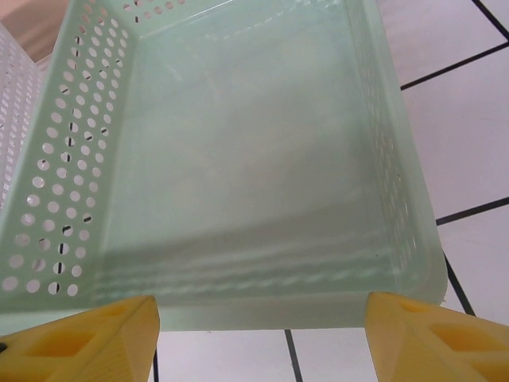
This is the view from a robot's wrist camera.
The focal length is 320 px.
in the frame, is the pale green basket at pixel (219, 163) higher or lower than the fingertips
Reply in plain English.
The pale green basket at pixel (219, 163) is higher in the frame.

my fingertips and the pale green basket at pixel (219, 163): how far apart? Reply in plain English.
The gap is 18.0cm.

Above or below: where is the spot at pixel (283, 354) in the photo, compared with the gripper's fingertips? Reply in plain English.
The spot at pixel (283, 354) appears below the gripper's fingertips in the photo.

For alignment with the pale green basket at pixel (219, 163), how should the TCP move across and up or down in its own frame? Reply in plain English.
The gripper should go 3.1cm to the left and 2.1cm down.

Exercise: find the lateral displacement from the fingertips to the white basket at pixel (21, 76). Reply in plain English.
Around 26.9cm to the left.

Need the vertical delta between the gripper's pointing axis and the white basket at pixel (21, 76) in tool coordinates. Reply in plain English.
It's 3.5cm up.

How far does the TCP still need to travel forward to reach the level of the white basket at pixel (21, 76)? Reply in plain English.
31.0cm more.

